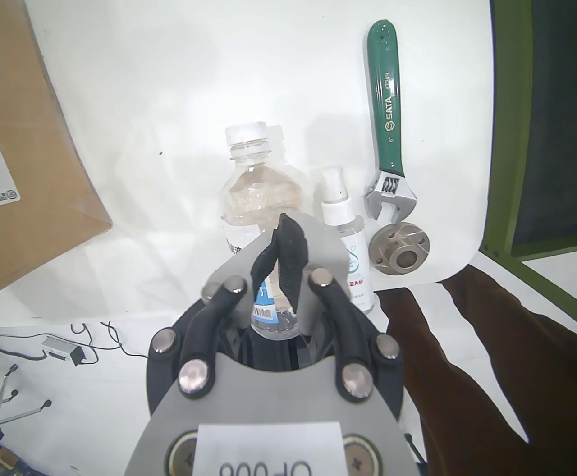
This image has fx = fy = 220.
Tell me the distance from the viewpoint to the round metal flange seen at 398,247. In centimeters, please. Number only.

19.6

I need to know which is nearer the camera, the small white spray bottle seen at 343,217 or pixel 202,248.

small white spray bottle seen at 343,217

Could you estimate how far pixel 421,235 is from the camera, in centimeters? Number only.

20.0

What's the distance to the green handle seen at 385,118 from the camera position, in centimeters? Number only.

16.4

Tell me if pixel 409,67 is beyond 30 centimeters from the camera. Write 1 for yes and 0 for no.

0

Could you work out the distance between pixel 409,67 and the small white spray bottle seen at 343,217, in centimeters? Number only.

12.6

